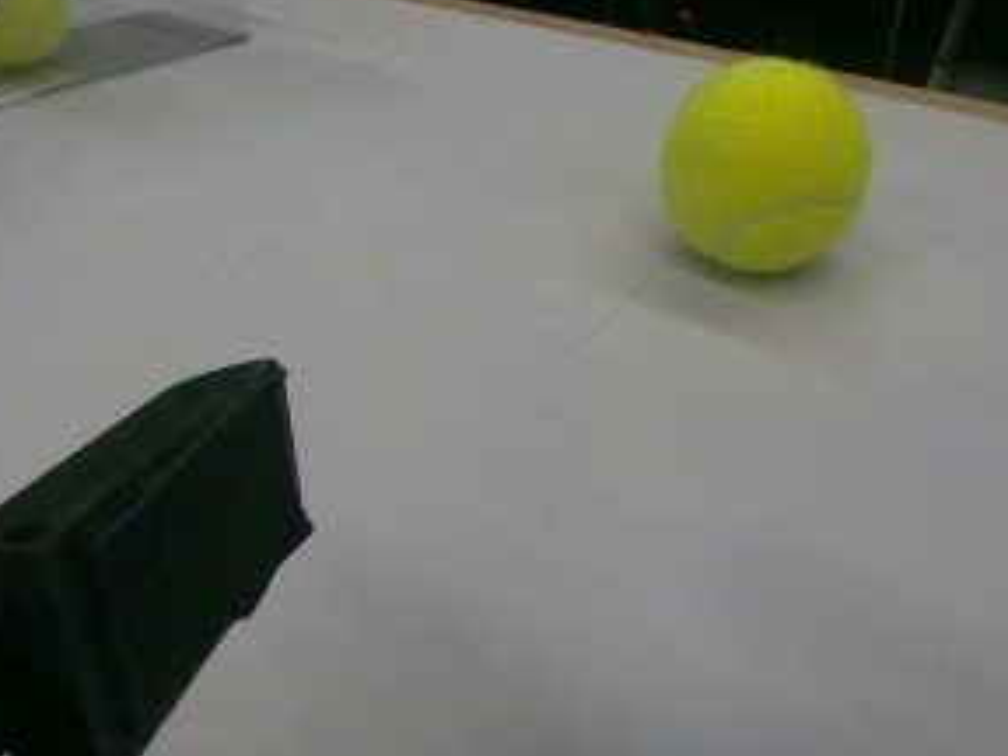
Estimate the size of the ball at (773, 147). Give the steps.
True size ≈ 6.3 cm
Edge pixels: (717, 261), (814, 67)
Size in pixels = √((814 - 717)² + (261 - 67)²) = 217 px
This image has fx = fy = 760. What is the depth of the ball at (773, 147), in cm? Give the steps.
Distance from the camera = focal length × true size / size in pixels = 760 × 6.3 / 217 = 22.1 cm
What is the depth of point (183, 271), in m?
0.245
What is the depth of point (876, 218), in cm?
29.6
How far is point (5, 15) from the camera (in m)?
0.352
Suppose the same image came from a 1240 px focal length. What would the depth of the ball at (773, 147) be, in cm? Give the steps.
Distance from the camera = focal length × true size / size in pixels = 1240 × 6.3 / 217 = 36.0 cm
